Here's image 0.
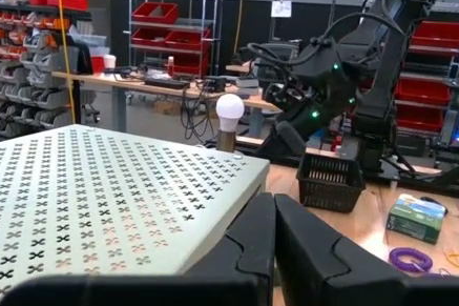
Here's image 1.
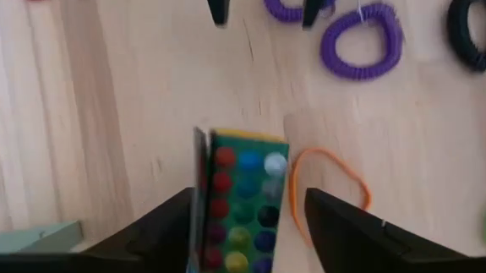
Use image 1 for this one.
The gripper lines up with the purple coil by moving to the right.
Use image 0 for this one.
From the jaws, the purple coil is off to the right as seen in the photo.
